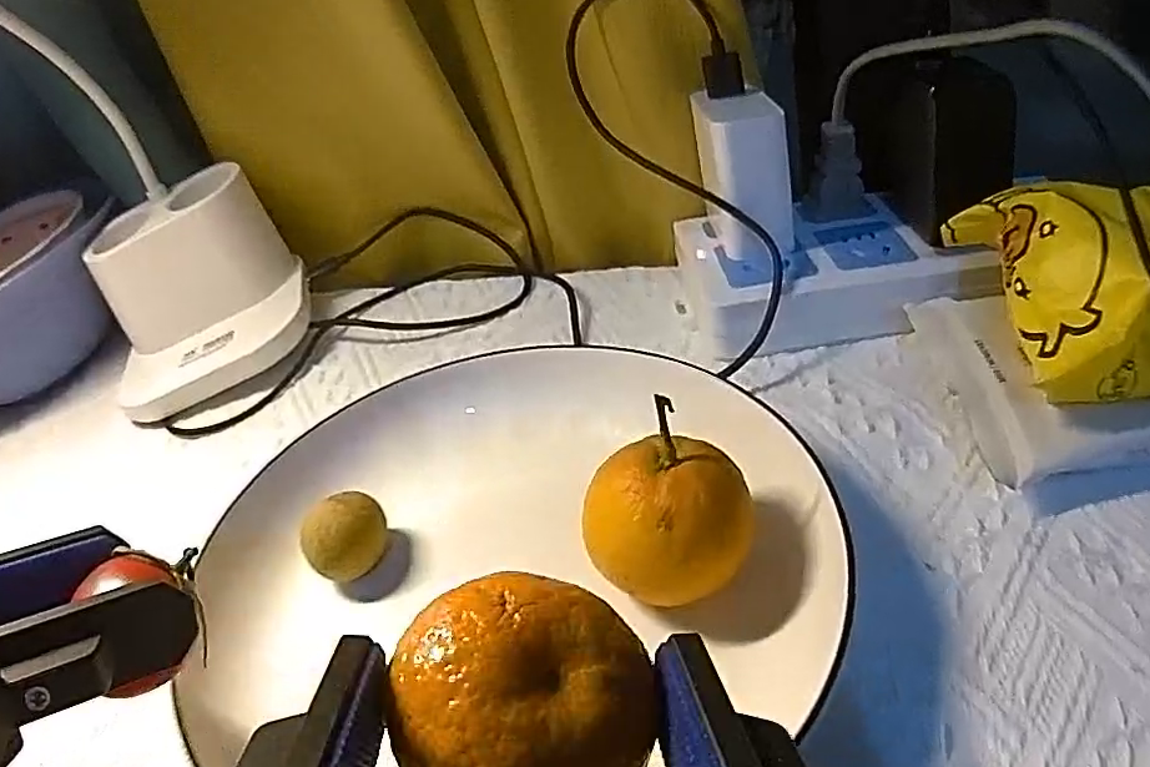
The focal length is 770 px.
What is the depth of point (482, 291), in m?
0.351
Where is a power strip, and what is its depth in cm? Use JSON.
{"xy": [816, 258], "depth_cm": 26.7}
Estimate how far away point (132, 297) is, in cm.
33.1
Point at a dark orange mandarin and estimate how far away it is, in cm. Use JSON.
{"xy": [518, 707], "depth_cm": 10.3}
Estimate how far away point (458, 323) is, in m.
0.329
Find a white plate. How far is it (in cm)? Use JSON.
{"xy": [505, 434], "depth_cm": 24.9}
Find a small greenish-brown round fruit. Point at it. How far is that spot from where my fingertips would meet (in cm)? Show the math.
Where the fingertips would meet: at (525, 666), depth ≈ 12.9 cm
Small greenish-brown round fruit: at (343, 533), depth ≈ 21.8 cm
Ahead = object depth - fingertip depth = 21.8 - 12.9 = 8.9 cm
Right of the fingertips ≈ -5.2 cm
Down from the fingertips ≈ -1.4 cm
Total distance = sqrt(ahead^2 + right^2 + down^2) = sqrt(8.9^2 + (-5.2)^2 + (-1.4)^2) = 10.4 cm
